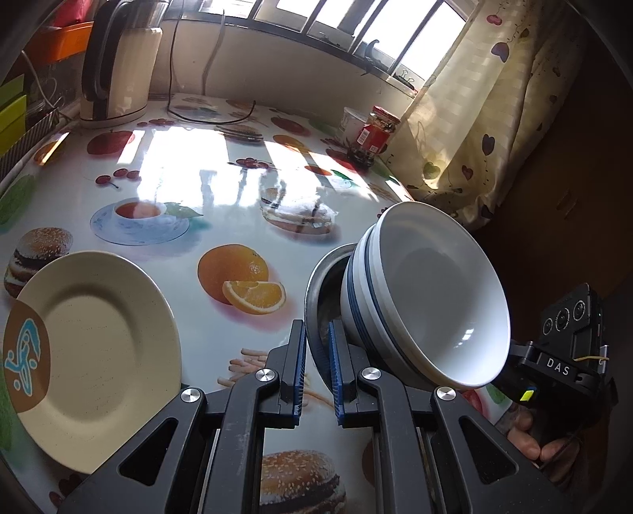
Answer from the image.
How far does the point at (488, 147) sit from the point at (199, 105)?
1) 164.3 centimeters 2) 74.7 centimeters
2
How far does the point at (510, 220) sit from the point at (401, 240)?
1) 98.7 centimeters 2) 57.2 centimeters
1
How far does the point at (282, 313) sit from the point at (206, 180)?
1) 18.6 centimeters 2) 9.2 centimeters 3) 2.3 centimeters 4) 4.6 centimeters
1
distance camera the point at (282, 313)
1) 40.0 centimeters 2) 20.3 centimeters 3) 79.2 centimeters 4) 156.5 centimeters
2
